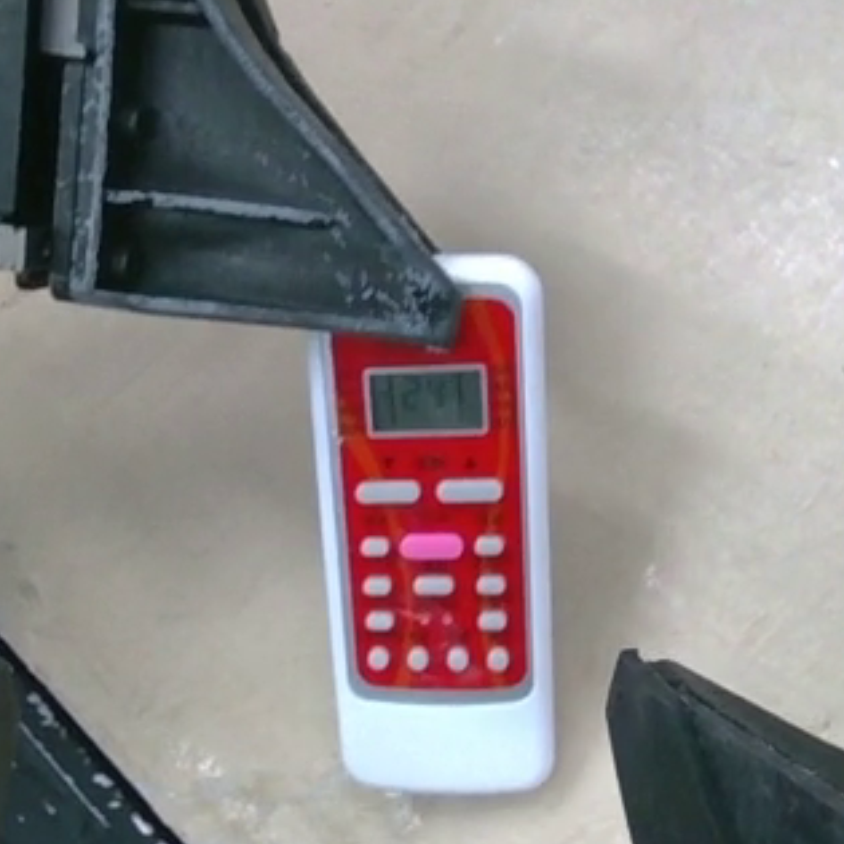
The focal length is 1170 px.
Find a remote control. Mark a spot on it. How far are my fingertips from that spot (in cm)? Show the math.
Where the fingertips would meet: at (312, 662), depth ≈ 14.8 cm
Remote control: at (427, 413), depth ≈ 26.2 cm
Forward = object depth - fingertip depth = 26.2 - 14.8 = 11.4 cm
Right of the fingertips ≈ 2.4 cm
Down from the fingertips ≈ -3.5 cm
Straight-line distance = √(forward² + right² + down²) = √(11.4² + 2.4² + (-3.5)²) = 12.2 cm
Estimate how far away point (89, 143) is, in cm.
23.6
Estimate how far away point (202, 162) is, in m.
0.246
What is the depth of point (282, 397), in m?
0.371
